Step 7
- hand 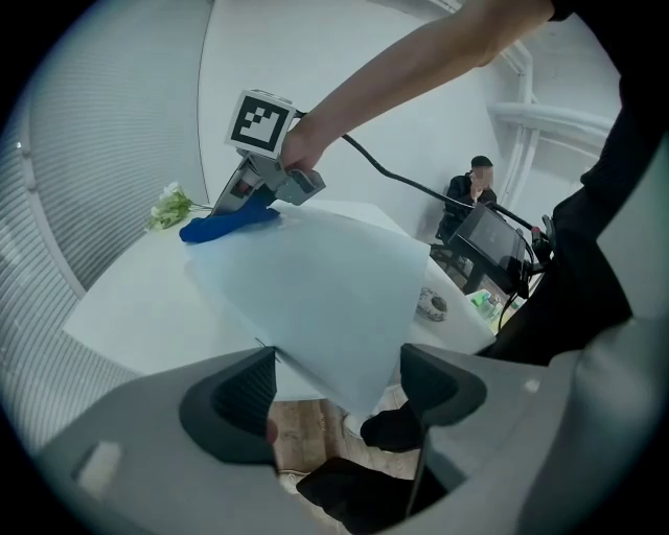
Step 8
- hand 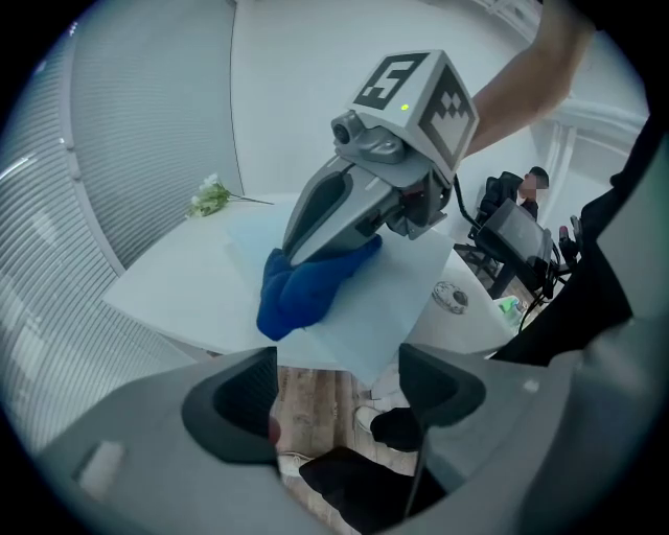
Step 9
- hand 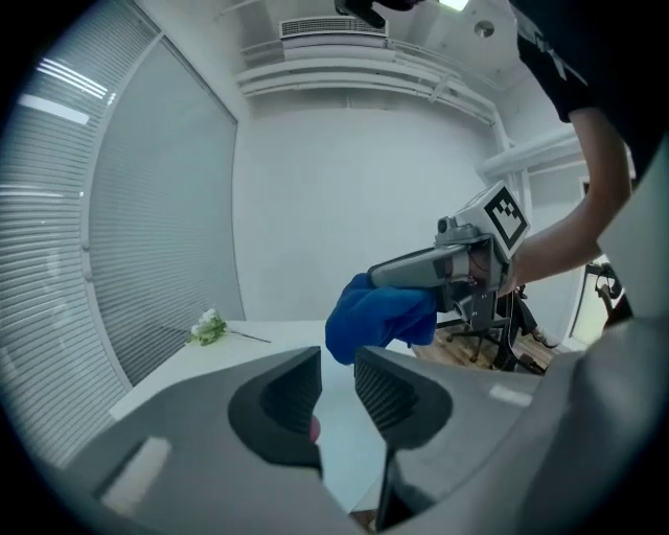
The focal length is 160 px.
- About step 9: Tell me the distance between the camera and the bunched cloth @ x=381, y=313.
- 125 millimetres
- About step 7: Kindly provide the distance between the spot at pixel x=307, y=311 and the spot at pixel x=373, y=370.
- 60 millimetres
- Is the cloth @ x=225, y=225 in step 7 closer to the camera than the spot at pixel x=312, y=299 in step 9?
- Yep
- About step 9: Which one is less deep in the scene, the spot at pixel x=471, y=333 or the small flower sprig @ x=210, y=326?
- The small flower sprig @ x=210, y=326
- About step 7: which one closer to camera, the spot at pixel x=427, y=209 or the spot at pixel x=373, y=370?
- The spot at pixel x=373, y=370
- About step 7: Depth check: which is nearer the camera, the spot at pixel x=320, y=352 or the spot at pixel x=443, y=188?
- The spot at pixel x=320, y=352
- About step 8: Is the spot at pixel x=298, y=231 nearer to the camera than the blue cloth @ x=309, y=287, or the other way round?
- The blue cloth @ x=309, y=287
